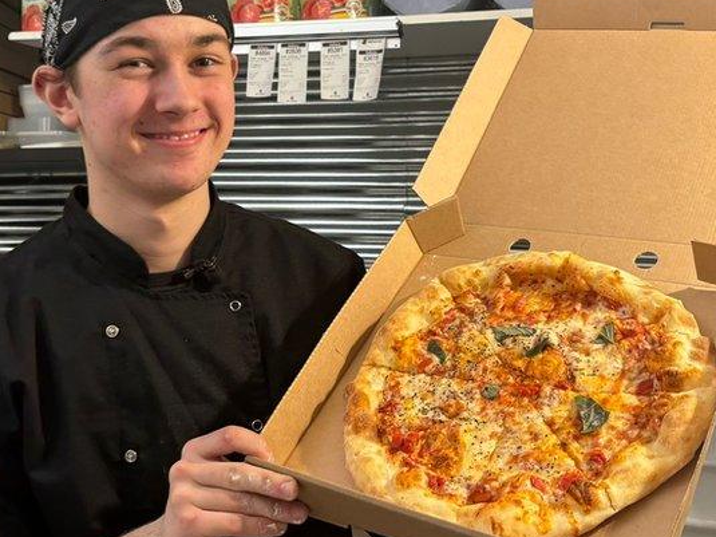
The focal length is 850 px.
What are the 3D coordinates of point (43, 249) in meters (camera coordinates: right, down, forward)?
(-0.51, -0.03, 1.36)

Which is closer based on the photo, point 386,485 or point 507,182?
point 386,485

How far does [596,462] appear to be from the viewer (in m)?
1.11

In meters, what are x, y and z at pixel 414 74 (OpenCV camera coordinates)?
(0.18, -0.62, 2.74)

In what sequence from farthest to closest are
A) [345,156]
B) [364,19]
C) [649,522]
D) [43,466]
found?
[345,156] > [364,19] > [43,466] > [649,522]

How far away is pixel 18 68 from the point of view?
2.97 meters

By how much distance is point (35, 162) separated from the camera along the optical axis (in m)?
2.69

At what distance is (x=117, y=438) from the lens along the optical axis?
128cm

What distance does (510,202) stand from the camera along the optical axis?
4.49ft

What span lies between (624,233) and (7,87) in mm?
2373

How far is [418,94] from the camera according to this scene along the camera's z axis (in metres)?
2.74

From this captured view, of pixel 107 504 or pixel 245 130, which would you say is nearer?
pixel 107 504

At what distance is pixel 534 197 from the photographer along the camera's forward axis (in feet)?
4.46

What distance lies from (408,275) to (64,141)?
5.63ft

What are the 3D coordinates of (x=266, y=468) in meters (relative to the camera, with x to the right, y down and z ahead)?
(-0.10, 0.22, 0.93)

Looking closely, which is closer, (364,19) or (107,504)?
(107,504)

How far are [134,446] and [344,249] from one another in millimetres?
530

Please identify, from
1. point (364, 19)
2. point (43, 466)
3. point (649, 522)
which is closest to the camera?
point (649, 522)

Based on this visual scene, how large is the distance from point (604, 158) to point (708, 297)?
27cm

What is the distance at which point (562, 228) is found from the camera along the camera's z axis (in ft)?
4.39

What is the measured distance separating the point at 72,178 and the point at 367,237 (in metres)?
1.16

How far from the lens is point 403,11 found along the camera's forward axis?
7.58 feet

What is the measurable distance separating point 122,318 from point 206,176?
0.26 m
